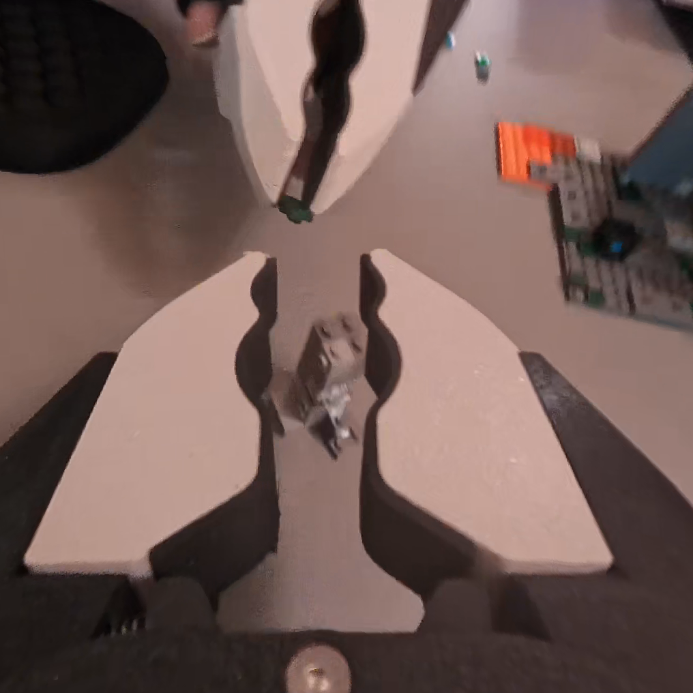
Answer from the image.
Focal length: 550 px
<question>Is the spot at pixel column 119, row 551 at a shallower depth than the spot at pixel column 676, row 253?</question>
<answer>yes</answer>
<question>How much distance separates the camera from the spot at pixel column 537, row 170? No need to be exact.</question>
<answer>12 inches</answer>
<question>Could you check which is nearer to the camera, the spot at pixel column 588, row 591 or the spot at pixel column 185, row 321?</question>
<answer>the spot at pixel column 588, row 591</answer>
<question>I'd like the distance from the camera to the spot at pixel column 226, row 410. No need to be exact.</question>
<answer>3 inches</answer>
<question>Could you tell me how far apart the spot at pixel column 676, row 253 and the spot at pixel column 119, row 551 really are? No need to be exact.</question>
<answer>13 inches</answer>
